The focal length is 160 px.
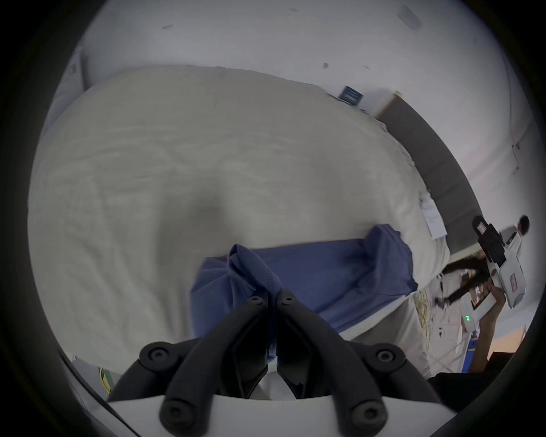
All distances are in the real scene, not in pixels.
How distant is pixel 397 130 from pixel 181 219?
1220 mm

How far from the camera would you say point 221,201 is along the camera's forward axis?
26.4 cm

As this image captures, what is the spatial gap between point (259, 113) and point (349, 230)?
416 mm

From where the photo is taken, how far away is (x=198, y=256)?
21.5cm

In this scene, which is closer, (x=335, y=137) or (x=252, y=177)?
(x=252, y=177)

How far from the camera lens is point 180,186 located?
24.5 cm

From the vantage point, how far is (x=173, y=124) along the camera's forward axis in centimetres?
28.9

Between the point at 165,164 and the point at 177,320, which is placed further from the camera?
the point at 165,164

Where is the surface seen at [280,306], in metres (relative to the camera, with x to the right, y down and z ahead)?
(0.004, 0.048, 0.080)

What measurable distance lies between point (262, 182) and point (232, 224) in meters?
0.11

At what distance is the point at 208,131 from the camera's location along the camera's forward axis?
1.040 feet

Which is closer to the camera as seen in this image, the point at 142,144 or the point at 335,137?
the point at 142,144

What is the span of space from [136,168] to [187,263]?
208mm

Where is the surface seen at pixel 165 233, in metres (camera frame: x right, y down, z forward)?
(-0.164, 0.022, 0.208)

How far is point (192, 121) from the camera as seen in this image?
31.3 cm

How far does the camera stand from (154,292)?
170 millimetres

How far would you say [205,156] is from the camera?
0.29 metres

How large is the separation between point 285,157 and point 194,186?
0.22 meters

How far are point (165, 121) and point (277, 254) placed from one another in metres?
0.39

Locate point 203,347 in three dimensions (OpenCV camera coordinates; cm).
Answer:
(-2.7, 5.0, 4.6)

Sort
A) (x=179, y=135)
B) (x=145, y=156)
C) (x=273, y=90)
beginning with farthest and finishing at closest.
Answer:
(x=273, y=90) > (x=179, y=135) > (x=145, y=156)

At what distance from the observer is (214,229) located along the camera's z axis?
0.24m

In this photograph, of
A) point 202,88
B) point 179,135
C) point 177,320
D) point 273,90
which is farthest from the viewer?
point 273,90
